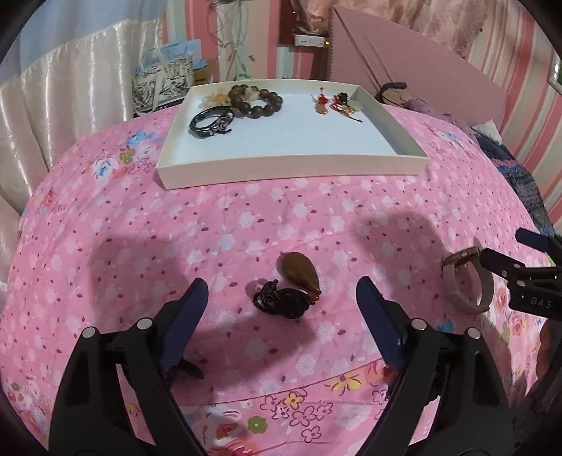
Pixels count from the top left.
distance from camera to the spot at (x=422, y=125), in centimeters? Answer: Around 34.4 centimeters.
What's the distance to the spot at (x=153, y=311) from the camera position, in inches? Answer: Around 5.6 inches.
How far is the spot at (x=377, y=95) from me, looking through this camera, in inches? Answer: Around 36.5 inches.
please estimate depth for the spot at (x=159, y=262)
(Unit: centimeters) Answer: Around 16.6 centimeters.
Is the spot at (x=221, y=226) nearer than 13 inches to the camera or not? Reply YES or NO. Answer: YES.
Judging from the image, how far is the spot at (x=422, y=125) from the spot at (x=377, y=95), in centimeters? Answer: Around 78.7 centimeters.
